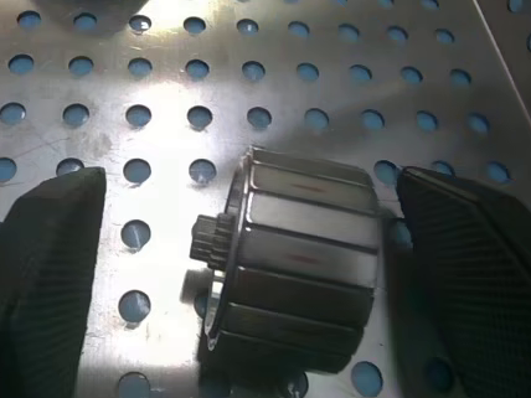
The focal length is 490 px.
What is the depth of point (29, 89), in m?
0.12
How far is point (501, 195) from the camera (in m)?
0.08
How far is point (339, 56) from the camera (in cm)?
13.6
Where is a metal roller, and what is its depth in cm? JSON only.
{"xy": [290, 249], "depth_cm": 7.7}
